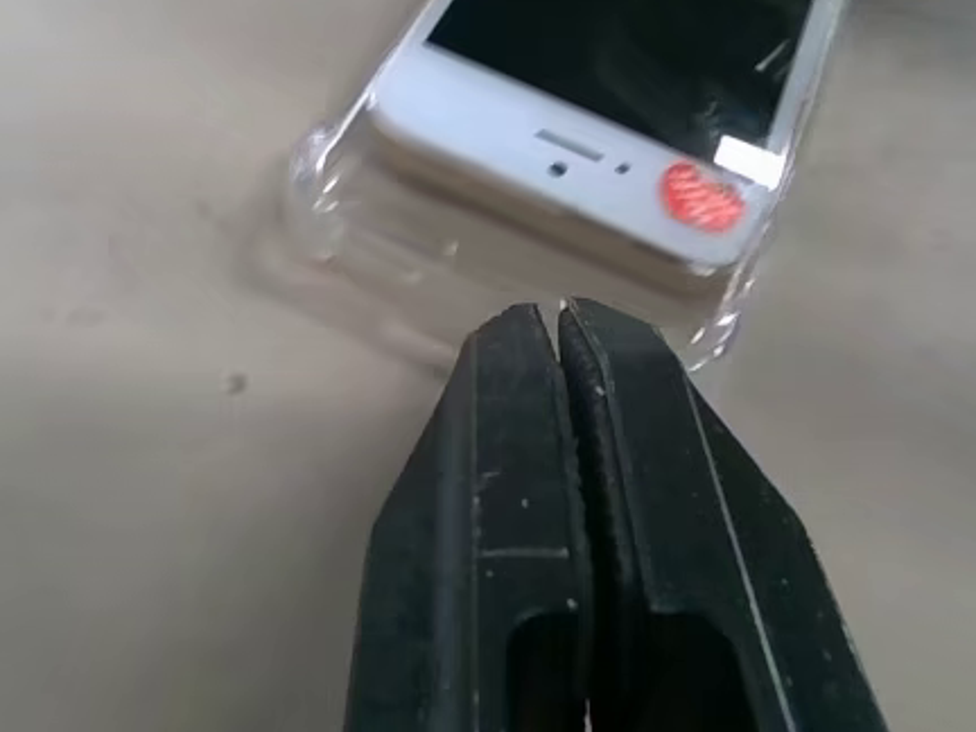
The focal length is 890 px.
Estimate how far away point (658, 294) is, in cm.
11.3
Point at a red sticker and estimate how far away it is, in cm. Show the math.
Pixel: (706, 193)
Edges: (660, 177), (735, 223)
Size in the image = √((735 − 660)² + (223 − 177)²) = 88 px
Actual size ≈ 1.1 cm
Distance = focal length × actual size / size in the image = 890 × 1.1 / 88 = 11.1 cm
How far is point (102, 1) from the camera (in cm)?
12.7
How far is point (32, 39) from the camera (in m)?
0.121
